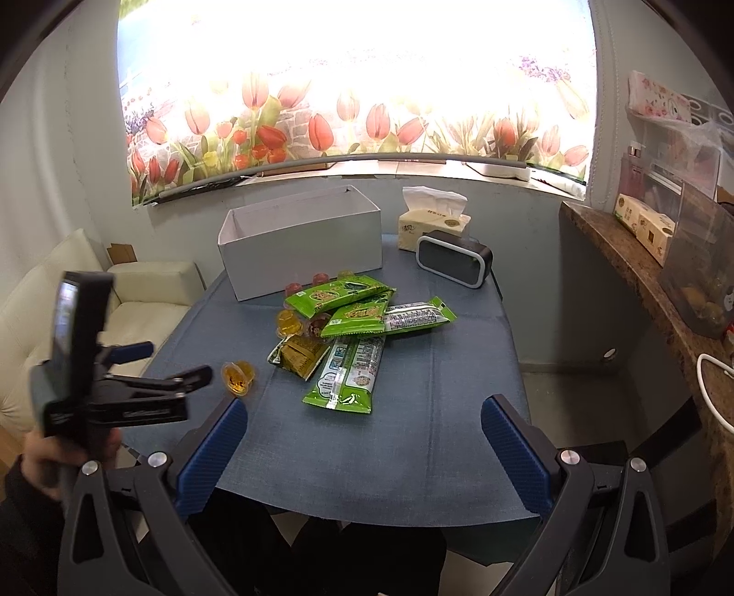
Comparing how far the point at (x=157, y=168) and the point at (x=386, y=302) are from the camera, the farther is the point at (x=157, y=168).
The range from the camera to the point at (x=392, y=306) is 17.0 inches.
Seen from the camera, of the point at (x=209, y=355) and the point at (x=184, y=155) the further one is the point at (x=184, y=155).
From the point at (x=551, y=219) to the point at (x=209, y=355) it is 34.0 inches.
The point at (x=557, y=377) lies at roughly 39.1 inches from the camera.
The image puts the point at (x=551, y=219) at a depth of 24.5 inches.
